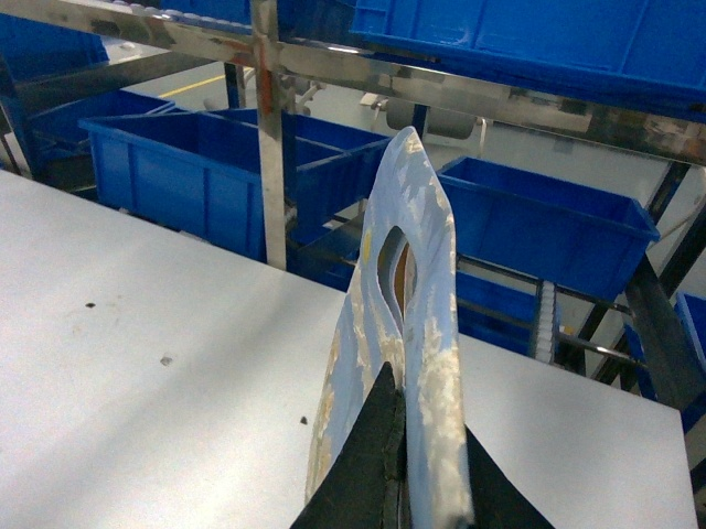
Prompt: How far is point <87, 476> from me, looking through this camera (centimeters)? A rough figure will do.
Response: 46

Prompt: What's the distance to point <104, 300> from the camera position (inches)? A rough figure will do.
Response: 26

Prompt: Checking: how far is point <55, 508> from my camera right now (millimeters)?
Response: 431

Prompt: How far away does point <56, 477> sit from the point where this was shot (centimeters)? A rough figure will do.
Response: 45

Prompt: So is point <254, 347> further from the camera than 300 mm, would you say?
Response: yes

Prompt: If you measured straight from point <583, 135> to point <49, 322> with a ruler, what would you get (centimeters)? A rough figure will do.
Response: 70

